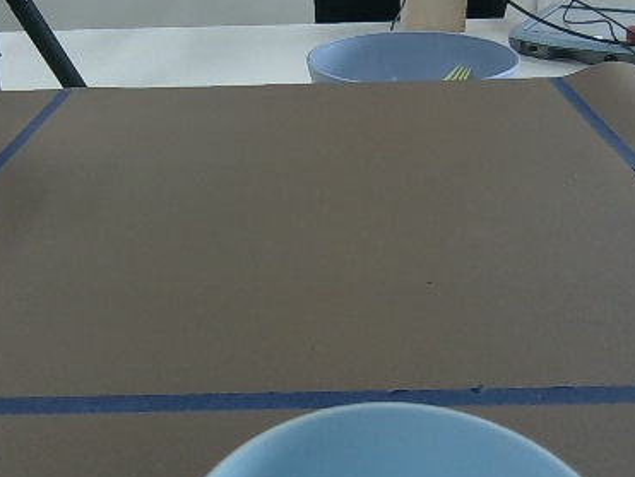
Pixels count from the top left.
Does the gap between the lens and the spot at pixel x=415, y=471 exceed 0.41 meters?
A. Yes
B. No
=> B. No
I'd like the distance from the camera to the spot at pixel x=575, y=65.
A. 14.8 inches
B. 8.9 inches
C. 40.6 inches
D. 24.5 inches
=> C. 40.6 inches
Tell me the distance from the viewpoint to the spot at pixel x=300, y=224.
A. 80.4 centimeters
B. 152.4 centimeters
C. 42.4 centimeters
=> C. 42.4 centimeters
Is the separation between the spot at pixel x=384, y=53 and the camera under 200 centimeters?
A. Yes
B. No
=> A. Yes
